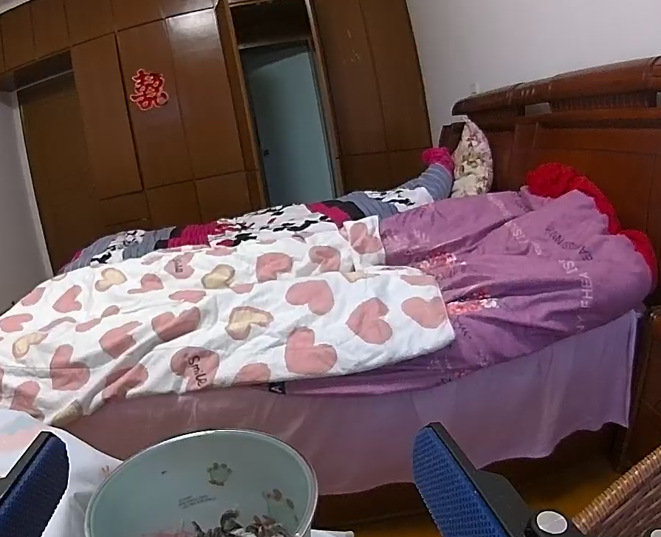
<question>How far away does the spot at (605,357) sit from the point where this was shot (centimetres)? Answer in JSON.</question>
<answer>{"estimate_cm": 93}</answer>
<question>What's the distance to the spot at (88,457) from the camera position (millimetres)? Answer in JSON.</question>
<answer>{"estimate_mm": 434}</answer>
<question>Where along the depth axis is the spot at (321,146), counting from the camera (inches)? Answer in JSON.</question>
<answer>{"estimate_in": 165}</answer>
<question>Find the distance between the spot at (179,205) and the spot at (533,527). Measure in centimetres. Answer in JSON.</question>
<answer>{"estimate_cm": 353}</answer>
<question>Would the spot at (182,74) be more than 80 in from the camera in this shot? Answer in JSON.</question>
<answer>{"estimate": true}</answer>
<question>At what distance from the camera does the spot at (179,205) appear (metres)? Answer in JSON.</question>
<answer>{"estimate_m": 3.35}</answer>
